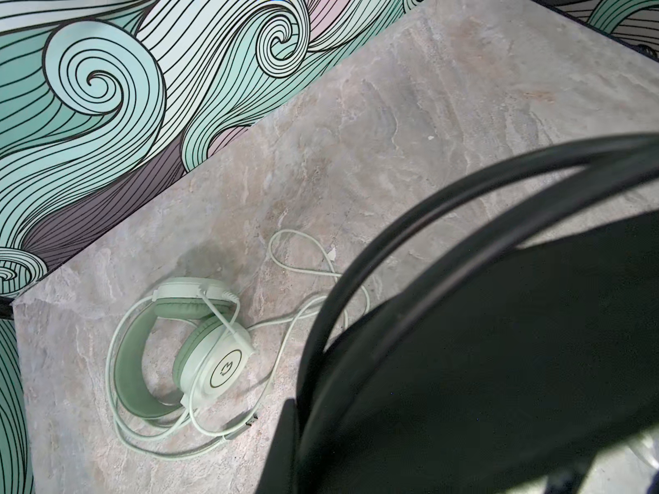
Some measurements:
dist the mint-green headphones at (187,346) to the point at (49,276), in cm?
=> Around 43.0 centimeters
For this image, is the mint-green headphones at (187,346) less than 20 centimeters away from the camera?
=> No
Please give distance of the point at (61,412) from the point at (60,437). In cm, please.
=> Around 3.4 centimeters
